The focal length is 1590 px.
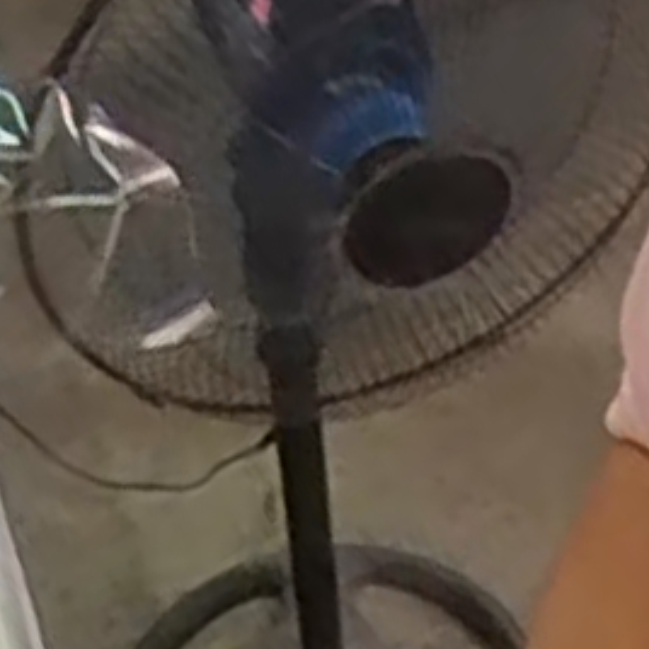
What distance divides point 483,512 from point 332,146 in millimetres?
725

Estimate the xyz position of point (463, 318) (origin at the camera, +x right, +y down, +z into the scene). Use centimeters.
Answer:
(8.9, -0.4, 101.3)

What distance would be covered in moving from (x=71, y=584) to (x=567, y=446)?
19.95 inches

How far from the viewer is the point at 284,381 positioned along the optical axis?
105.1cm

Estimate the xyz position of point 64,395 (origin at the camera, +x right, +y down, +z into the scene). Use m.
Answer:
(-0.259, 0.071, 1.584)

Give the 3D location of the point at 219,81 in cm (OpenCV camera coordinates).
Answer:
(-6.0, -13.8, 90.3)

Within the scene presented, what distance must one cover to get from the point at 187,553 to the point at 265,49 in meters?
0.800

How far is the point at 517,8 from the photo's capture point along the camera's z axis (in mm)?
899

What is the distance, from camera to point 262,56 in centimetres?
90.1

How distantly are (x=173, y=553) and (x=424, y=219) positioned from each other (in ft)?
2.578

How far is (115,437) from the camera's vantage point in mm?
1599

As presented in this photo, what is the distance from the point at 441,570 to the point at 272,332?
1.780 ft

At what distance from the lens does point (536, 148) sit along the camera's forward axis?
0.956 meters

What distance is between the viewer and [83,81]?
779mm

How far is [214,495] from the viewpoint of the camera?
5.284 feet

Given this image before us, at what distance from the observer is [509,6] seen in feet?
2.938

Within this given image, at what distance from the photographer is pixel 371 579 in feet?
4.841

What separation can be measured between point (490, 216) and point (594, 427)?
2.472ft
